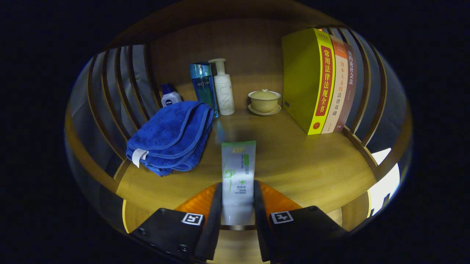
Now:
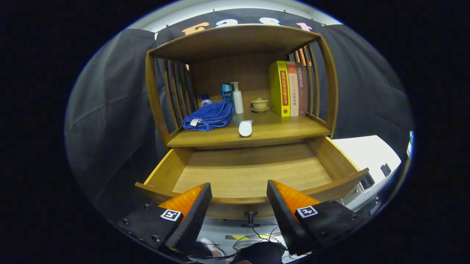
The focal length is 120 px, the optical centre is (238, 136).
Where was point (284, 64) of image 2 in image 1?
[327, 37]
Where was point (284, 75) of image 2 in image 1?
[329, 56]
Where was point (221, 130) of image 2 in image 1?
[185, 182]
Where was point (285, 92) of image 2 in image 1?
[326, 91]
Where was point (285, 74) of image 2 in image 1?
[331, 55]
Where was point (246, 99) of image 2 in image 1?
[240, 90]
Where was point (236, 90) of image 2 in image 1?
[221, 73]
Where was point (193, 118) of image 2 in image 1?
[134, 150]
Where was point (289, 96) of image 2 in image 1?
[330, 100]
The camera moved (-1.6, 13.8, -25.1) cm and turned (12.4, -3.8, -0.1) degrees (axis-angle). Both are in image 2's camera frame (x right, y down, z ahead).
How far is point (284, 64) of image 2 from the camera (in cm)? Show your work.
Same point in image 1: (327, 37)
Lens distortion: too large to triangulate
Depth by eye ≈ 35.4 cm
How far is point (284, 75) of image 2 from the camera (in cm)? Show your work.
Same point in image 1: (329, 56)
Lens distortion: too large to triangulate
Depth by eye ≈ 37.8 cm
